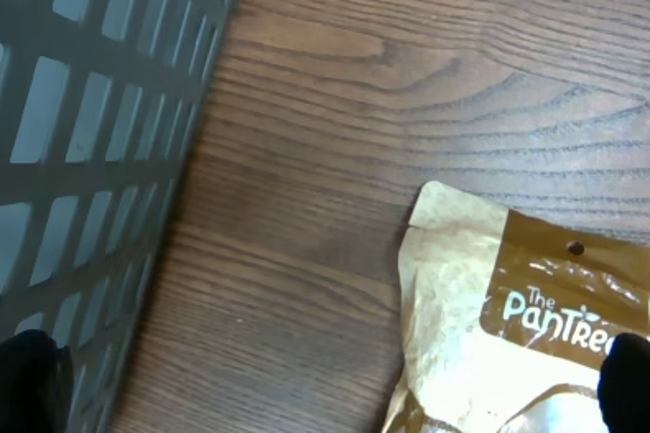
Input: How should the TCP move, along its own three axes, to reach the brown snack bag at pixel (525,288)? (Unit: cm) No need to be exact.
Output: It's 9 cm right, 8 cm down and 12 cm forward.
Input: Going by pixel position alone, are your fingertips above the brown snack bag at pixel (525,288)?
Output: No.
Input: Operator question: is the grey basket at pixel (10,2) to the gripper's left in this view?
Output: Yes
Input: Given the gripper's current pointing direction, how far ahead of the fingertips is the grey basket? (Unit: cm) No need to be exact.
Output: About 5 cm.
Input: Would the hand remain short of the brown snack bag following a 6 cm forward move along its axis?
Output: Yes
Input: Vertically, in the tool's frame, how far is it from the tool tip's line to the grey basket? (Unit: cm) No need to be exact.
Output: Around 6 cm up, I think.
